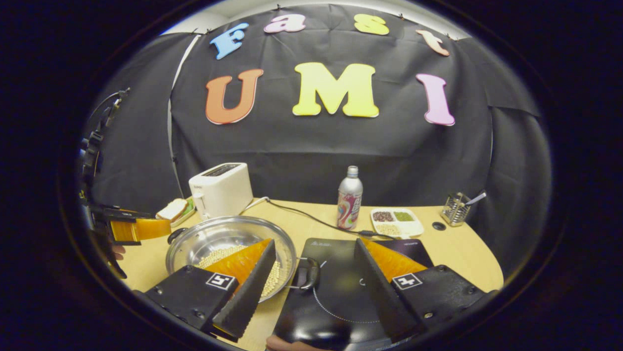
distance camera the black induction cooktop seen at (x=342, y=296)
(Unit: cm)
17.6 centimetres
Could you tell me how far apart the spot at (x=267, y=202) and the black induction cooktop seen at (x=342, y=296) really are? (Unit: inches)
19.7 inches
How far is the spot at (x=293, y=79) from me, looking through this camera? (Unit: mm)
579 millimetres
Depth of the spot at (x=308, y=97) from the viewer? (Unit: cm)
60.2 centimetres
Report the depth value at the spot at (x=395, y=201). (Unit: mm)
663 millimetres
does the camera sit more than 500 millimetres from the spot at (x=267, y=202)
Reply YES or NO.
YES
